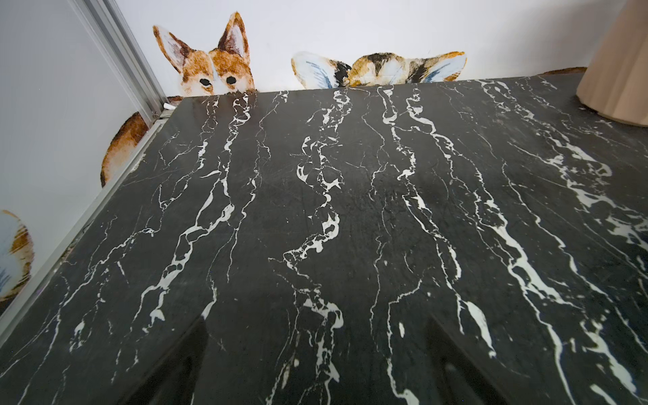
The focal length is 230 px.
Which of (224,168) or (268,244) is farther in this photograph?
(224,168)

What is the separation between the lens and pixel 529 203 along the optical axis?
0.21 meters

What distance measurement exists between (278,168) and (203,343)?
0.19 metres

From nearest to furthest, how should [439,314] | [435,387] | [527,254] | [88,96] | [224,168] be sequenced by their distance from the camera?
[435,387] → [439,314] → [527,254] → [224,168] → [88,96]

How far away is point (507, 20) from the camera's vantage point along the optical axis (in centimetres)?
33.7

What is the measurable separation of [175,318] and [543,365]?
0.791ft

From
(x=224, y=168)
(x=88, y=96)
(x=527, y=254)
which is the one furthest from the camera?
(x=88, y=96)

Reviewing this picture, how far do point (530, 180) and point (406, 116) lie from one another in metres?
0.15

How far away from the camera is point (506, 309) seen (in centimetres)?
15.4

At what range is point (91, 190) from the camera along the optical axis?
0.995 ft

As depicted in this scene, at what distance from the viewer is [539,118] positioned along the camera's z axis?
0.953 feet

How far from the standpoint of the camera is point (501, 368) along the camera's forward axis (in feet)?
0.21

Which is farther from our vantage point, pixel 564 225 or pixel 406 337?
pixel 564 225

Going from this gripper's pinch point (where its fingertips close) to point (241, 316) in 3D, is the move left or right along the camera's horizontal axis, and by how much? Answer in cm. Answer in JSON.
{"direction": "left", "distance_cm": 5.4}

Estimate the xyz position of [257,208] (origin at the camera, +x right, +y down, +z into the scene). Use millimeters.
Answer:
(-59, 10, 224)

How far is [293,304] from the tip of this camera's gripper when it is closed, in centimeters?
7.6

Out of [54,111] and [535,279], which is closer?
[535,279]

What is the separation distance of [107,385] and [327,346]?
0.14 m

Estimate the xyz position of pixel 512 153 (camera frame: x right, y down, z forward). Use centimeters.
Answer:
(21.9, -4.6, 25.2)

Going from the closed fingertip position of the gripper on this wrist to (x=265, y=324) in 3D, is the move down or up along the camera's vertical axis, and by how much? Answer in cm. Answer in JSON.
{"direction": "down", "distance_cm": 3.3}

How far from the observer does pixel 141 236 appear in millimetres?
212

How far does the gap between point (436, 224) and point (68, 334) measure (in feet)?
0.97

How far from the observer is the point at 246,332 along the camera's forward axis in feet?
0.51

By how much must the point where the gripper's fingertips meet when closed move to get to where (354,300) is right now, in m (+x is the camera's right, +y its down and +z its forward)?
(0.027, 0.019, 0.069)

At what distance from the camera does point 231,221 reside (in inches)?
8.52

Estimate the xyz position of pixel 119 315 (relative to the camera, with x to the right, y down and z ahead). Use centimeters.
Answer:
(-14.7, 8.2, 16.9)

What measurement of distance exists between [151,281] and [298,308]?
12.3 cm
